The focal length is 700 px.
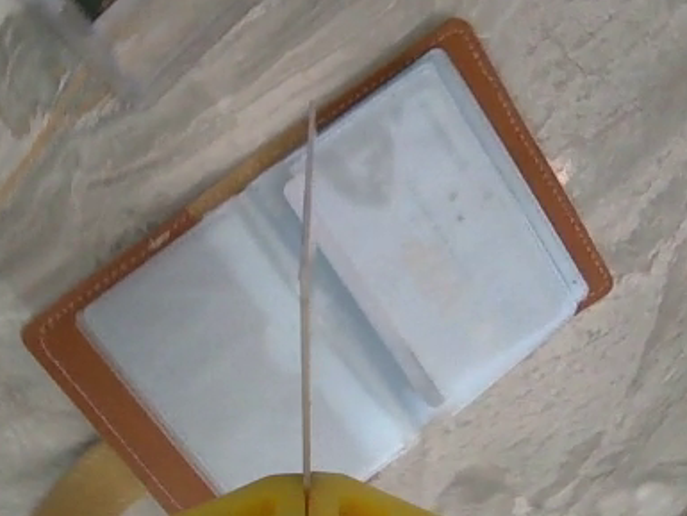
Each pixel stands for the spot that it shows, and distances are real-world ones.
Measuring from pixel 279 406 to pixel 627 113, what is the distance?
15.1cm

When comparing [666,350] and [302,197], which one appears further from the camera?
[666,350]

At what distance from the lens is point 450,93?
0.680ft

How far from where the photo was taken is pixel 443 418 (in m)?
0.238

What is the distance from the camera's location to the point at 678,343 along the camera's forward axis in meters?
0.261

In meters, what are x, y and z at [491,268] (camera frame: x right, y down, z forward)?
(0.045, 0.003, 0.218)

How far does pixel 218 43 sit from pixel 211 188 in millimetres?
41

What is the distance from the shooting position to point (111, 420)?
0.194 m

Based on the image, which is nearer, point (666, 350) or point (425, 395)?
point (425, 395)

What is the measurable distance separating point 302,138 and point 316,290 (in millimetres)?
45

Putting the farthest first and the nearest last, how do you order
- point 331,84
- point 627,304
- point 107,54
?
point 627,304 → point 331,84 → point 107,54

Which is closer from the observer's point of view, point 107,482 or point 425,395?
point 107,482

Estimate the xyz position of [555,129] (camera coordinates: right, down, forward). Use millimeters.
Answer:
(69, -42, 234)

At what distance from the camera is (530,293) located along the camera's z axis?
0.730 feet

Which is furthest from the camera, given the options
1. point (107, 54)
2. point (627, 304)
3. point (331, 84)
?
point (627, 304)

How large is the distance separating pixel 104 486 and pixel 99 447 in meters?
0.011

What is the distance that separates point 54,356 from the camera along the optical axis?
187 millimetres

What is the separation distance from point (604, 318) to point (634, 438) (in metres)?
0.048

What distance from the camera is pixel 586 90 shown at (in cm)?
23.5

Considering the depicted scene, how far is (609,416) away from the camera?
257 millimetres

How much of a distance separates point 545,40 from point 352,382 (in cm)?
12.5

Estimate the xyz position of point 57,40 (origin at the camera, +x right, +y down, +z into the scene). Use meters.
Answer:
(-0.078, -0.060, 0.185)

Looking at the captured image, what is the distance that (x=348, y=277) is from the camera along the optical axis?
209 mm
